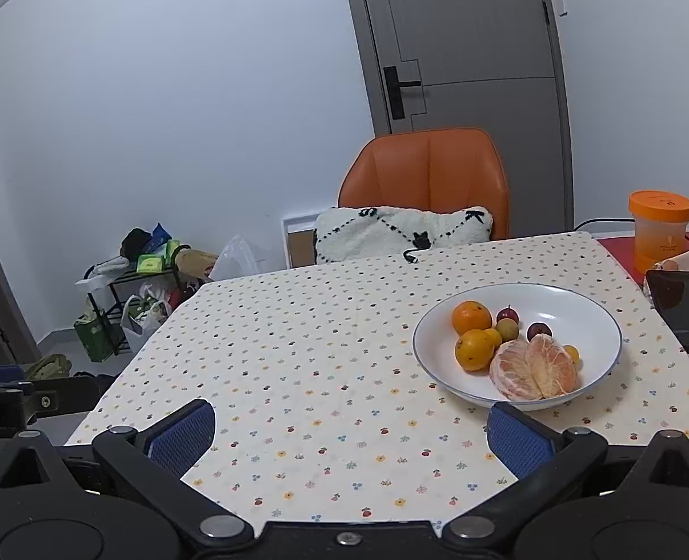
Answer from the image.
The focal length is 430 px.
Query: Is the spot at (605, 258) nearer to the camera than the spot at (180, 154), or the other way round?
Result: the spot at (605, 258)
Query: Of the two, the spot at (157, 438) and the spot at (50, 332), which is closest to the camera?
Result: the spot at (157, 438)
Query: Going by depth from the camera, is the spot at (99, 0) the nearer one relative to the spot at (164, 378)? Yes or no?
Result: no
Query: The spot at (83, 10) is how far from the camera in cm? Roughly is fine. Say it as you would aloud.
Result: one hundred sixty-one centimetres
